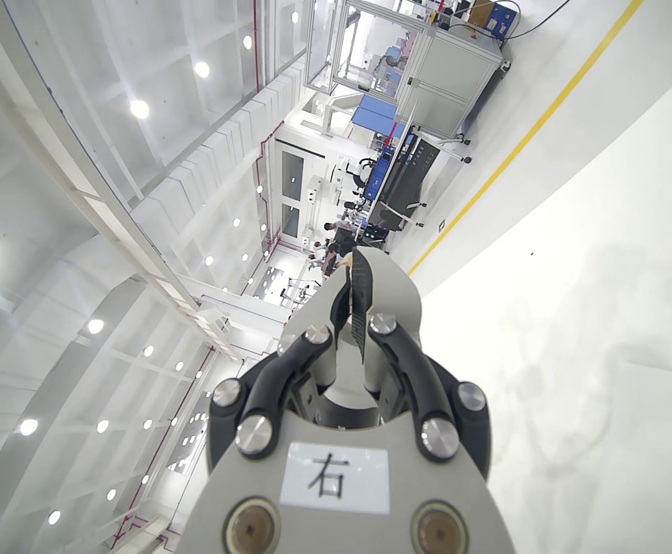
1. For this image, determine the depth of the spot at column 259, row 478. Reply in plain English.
The scene depth at the spot at column 259, row 478 is 0.062 m.
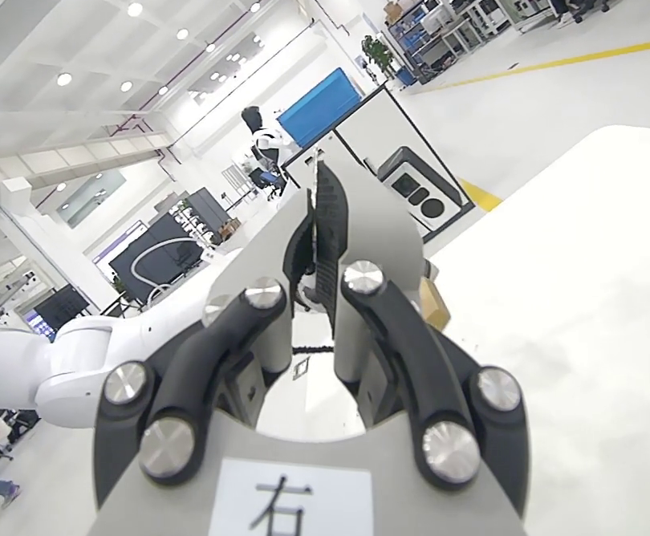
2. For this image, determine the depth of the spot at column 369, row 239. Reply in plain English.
The scene depth at the spot at column 369, row 239 is 0.108 m.
